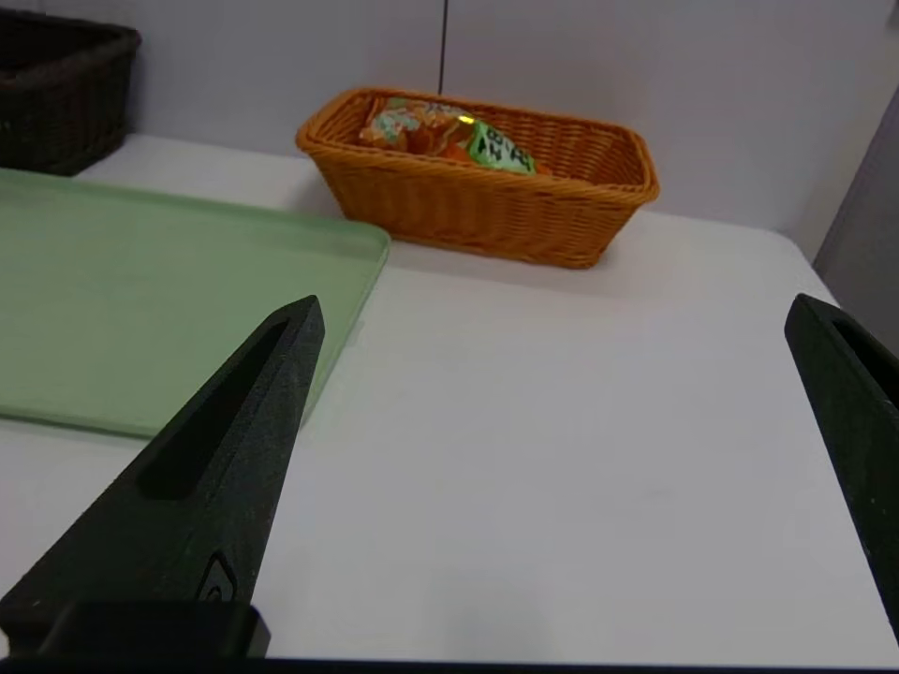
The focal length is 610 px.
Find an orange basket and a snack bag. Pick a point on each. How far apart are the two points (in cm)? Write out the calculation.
Orange basket: at (447, 204), depth ≈ 49.5 cm
Snack bag: at (418, 127), depth ≈ 53.9 cm
Gap in the image plane ≈ 8.4 cm
Depth gap = 53.9 − 49.5 = 4.4 cm
Straight-line distance = √(gap in the image plane² + depth gap²) = √(8.4² + 4.4²) = 9.5 cm
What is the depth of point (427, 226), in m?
0.520
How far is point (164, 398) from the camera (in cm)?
34.1
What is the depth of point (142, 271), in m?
0.441
